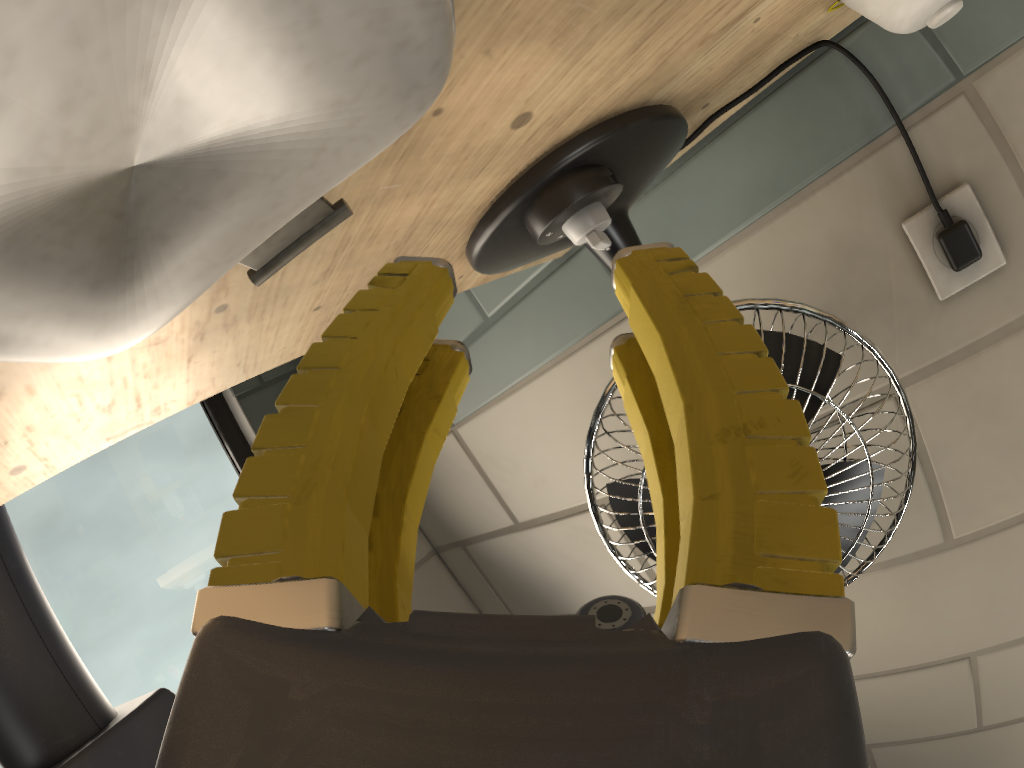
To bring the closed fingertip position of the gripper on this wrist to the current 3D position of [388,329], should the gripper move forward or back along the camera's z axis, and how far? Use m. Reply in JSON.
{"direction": "back", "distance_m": 0.034}

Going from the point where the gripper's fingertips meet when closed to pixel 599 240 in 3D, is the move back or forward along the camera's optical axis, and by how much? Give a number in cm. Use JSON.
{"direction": "forward", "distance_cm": 15.1}

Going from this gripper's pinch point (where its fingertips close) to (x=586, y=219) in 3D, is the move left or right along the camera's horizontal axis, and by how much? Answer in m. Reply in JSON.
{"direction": "right", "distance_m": 0.040}

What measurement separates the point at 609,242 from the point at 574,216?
33mm

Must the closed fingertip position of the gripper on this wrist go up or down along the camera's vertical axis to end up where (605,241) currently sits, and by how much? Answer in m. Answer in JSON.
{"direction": "up", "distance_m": 0.073}

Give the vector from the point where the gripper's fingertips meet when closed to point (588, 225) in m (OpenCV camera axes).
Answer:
(0.041, -0.082, 0.151)

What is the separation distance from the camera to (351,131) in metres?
0.118

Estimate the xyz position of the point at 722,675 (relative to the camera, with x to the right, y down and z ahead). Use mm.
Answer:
(23, 32, 44)

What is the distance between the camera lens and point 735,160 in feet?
1.394

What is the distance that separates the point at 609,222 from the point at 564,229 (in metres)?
0.030

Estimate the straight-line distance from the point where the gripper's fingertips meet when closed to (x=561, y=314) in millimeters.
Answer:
505

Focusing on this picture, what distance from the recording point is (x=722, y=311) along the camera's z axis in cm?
10.1

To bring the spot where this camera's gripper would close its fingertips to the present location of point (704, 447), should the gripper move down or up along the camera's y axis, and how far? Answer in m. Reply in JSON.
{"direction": "down", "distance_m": 0.029}

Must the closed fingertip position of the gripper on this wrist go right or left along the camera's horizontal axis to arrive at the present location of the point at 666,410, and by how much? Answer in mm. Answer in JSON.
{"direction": "right", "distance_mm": 25}

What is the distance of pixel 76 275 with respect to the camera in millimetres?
87

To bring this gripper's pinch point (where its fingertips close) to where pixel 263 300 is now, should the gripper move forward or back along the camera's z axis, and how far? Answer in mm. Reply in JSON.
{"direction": "forward", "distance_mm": 85}

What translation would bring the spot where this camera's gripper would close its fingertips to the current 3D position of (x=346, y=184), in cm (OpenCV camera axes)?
(-7.7, -6.5, 4.1)

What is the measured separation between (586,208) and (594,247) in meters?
0.026

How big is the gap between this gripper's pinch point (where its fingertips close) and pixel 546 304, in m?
0.514

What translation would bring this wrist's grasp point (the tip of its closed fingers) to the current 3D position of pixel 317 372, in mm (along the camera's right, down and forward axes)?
(-49, 16, -45)
